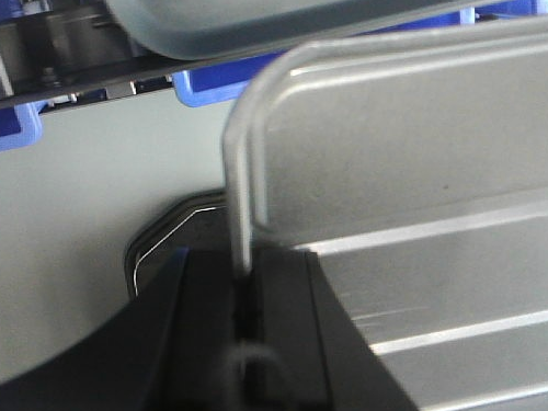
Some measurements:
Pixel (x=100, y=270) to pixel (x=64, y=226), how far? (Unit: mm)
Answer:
about 111 millimeters
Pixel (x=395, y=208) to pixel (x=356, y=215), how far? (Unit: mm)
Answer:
about 10 millimeters
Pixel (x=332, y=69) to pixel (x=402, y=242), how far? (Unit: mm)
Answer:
about 49 millimeters
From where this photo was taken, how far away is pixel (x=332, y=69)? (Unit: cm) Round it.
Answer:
about 12 centimeters
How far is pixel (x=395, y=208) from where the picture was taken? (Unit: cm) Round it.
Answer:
about 13 centimeters
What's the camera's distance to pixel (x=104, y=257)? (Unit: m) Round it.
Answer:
about 1.00 meters
